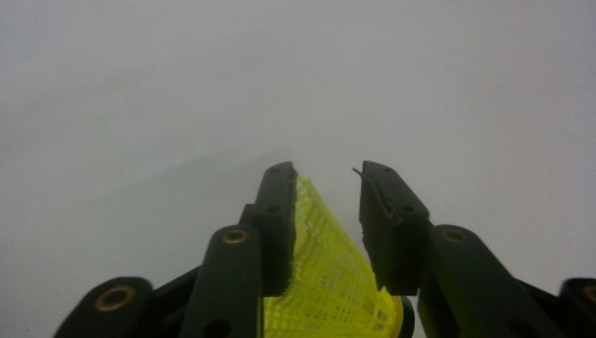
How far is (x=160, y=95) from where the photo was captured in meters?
0.16

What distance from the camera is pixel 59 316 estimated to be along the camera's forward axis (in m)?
0.11

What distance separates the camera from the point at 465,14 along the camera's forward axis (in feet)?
0.79

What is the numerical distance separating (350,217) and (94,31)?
0.17m

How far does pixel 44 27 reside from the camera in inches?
6.33

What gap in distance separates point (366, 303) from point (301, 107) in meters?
0.11

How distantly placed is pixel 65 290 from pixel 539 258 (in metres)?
0.23

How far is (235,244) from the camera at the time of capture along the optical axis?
0.07m

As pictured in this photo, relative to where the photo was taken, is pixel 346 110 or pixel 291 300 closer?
pixel 291 300

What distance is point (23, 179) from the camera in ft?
0.42

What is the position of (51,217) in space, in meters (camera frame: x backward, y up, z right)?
(-0.125, -0.020, -0.102)

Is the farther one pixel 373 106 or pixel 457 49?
pixel 457 49

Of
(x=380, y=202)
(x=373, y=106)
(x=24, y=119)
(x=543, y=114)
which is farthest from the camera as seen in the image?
(x=543, y=114)

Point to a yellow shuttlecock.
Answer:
(331, 275)

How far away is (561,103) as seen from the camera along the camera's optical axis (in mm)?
218

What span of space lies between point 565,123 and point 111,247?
285 mm

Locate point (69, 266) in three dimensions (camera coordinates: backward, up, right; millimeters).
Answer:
(-119, -39, -90)

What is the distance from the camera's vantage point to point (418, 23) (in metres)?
0.22
